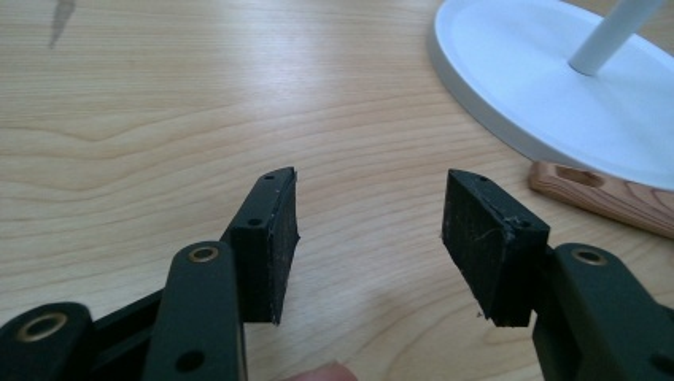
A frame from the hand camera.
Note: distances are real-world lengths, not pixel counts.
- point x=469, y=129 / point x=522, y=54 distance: 8.8 centimeters
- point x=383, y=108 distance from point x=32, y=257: 15.8 centimeters
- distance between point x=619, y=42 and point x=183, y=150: 25.6 centimeters
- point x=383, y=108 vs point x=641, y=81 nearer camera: Point x=383, y=108
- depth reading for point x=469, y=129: 18.7 centimeters
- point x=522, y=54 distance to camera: 22.9 centimeters
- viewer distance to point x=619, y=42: 20.9 centimeters
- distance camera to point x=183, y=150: 14.5 centimeters
